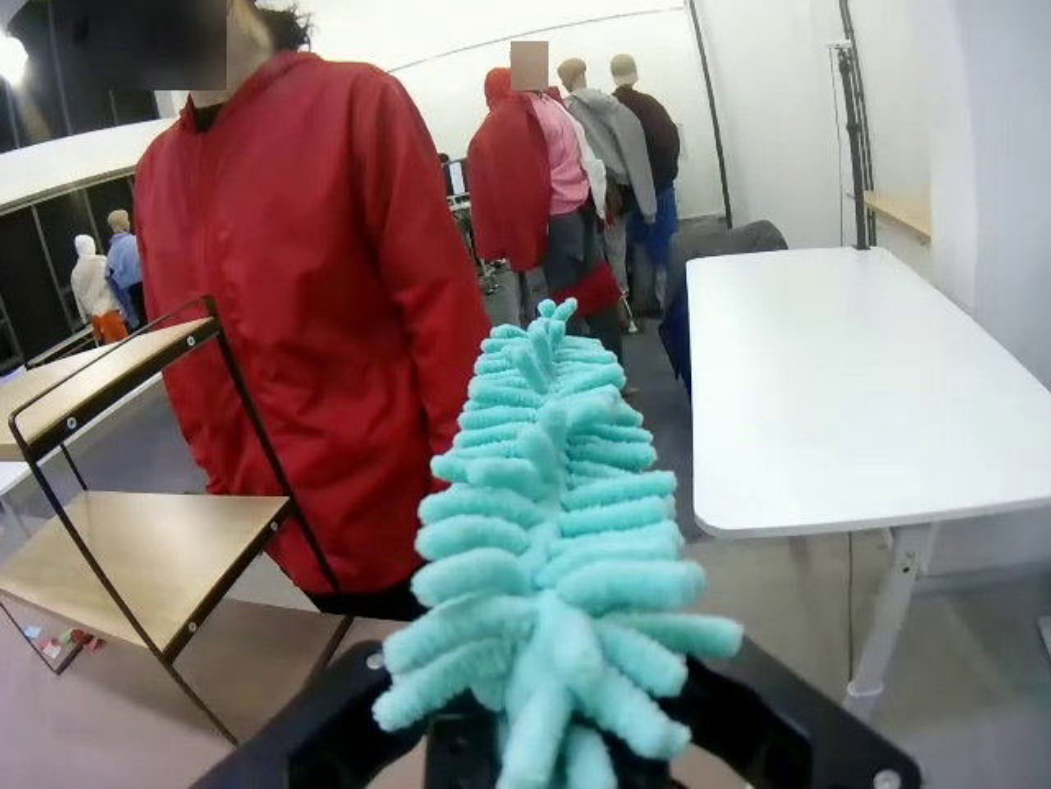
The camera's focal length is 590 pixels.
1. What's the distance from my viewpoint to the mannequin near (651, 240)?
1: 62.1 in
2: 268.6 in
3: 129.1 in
3
